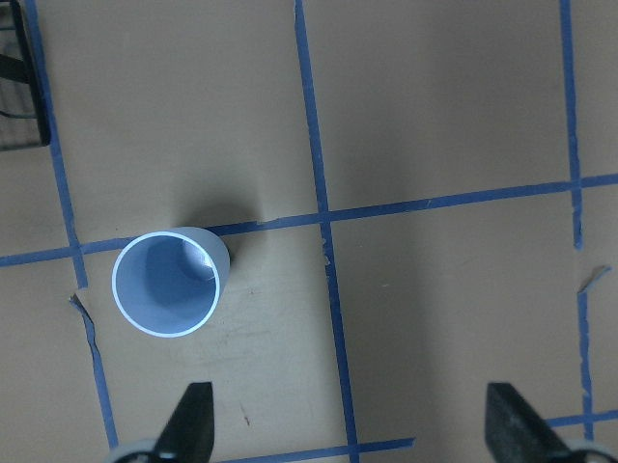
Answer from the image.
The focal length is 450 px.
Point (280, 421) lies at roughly 39 centimetres from the camera.
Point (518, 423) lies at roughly 12 centimetres from the camera.
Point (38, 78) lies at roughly 35 centimetres from the camera.
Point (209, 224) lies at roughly 37 centimetres from the camera.
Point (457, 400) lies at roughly 39 centimetres from the camera.
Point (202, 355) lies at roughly 38 centimetres from the camera.
